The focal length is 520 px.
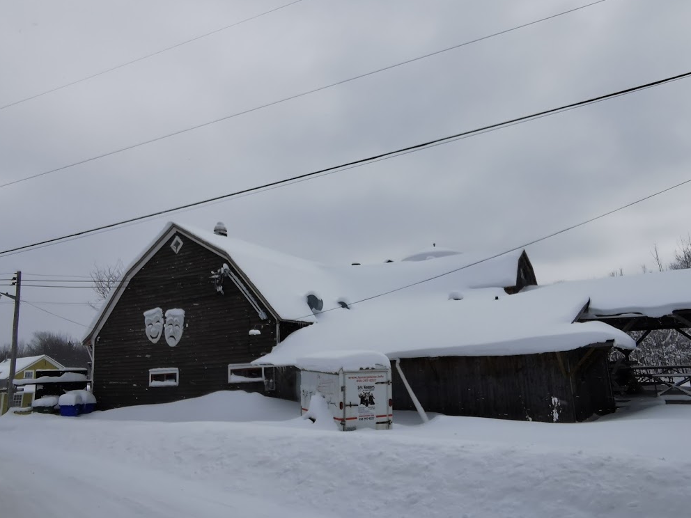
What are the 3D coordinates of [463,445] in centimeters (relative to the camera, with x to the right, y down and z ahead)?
(190, 302, 832)

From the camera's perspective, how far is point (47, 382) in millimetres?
26832

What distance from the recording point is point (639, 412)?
16152 mm

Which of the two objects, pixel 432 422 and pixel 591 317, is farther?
pixel 591 317

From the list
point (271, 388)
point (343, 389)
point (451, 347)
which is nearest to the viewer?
point (343, 389)

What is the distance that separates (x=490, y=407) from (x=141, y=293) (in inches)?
689

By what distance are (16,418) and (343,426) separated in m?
16.7

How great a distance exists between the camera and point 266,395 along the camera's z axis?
21.0 m

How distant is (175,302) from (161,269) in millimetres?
1890

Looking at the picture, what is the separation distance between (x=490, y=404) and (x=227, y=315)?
11918mm

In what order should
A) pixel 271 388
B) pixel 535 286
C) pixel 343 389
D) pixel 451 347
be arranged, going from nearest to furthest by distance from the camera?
pixel 343 389 < pixel 451 347 < pixel 271 388 < pixel 535 286

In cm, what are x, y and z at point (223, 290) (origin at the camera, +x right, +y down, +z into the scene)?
(-535, 140, 2268)

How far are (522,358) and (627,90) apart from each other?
27.2 ft

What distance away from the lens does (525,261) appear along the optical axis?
28569mm

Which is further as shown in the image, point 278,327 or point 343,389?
point 278,327

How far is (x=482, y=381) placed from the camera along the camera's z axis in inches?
627

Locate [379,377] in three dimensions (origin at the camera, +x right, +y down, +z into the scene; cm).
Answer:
(92, 318, 1381)

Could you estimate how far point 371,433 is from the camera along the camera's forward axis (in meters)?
10.4

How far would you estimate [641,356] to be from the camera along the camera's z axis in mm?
50900

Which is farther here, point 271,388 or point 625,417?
point 271,388

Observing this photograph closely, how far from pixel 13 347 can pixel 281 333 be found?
1676cm

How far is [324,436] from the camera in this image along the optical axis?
971 cm

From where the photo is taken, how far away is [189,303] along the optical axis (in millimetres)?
23652
